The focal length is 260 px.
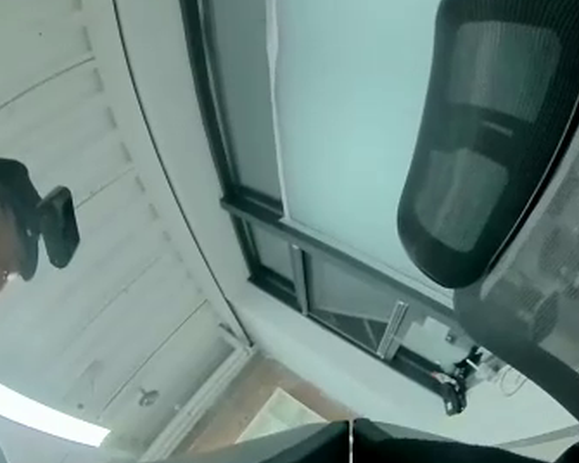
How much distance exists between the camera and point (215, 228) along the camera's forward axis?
7.031ft

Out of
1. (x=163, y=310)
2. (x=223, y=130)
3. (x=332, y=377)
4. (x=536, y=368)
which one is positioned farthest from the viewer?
(x=163, y=310)

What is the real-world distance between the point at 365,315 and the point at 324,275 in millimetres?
483

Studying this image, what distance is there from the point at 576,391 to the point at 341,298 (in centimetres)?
183.5

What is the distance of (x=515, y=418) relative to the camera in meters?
0.78

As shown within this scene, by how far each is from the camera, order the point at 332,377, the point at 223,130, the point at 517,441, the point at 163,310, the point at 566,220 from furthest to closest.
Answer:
the point at 163,310, the point at 332,377, the point at 223,130, the point at 517,441, the point at 566,220

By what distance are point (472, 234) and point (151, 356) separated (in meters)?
2.82

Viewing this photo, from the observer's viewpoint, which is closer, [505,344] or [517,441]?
[505,344]

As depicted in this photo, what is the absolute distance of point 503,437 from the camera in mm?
897

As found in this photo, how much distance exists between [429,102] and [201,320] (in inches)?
114.38

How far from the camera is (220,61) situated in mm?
1488

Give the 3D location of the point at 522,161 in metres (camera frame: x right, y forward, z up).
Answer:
(0.223, 0.200, 0.084)

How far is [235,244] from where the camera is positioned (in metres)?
2.38

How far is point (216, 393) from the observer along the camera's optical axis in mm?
2634

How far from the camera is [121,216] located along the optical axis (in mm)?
1778

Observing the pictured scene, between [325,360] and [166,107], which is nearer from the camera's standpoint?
[166,107]

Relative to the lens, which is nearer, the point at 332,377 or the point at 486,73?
the point at 486,73

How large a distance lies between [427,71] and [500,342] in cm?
88.1

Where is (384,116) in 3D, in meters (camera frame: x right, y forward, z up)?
(0.347, 0.968, 0.460)

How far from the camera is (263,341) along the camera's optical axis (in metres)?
2.77

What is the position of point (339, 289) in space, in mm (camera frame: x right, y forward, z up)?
(370, 1907, -429)

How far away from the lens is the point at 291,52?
1089 millimetres

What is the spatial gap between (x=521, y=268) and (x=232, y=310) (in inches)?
110.51
